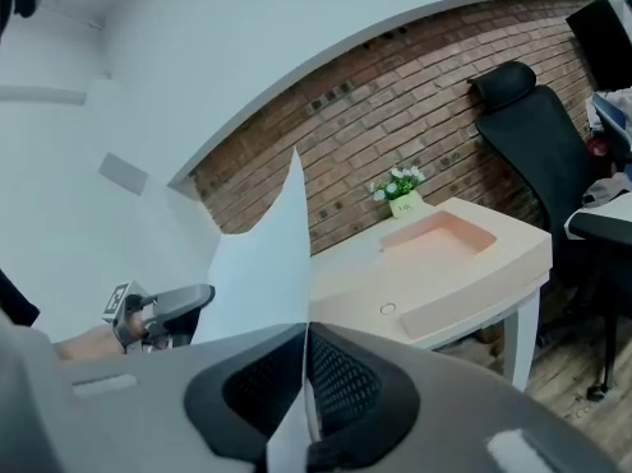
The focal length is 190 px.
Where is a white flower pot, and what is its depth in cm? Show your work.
Location: (404, 205)
Endpoints: (392, 211), (422, 198)
Size in the image = √((422 - 392)² + (211 - 198)²) = 33 px
Real size ≈ 11.8 cm
Distance = focal length × real size / size in the image = 190 × 11.8 / 33 = 67.9 cm
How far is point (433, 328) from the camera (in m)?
0.22
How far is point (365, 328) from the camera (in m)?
0.32
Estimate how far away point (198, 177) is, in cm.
90.3
